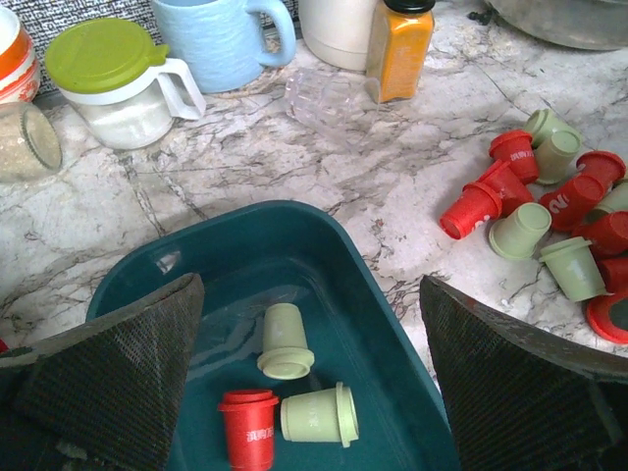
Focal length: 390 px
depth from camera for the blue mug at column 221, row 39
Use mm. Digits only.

339

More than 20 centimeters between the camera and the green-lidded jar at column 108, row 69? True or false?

true

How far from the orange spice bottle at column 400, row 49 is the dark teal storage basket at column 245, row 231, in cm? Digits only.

21

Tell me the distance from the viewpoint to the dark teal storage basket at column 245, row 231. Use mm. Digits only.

264

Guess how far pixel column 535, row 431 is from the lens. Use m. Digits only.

0.07

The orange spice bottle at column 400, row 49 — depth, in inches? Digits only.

13

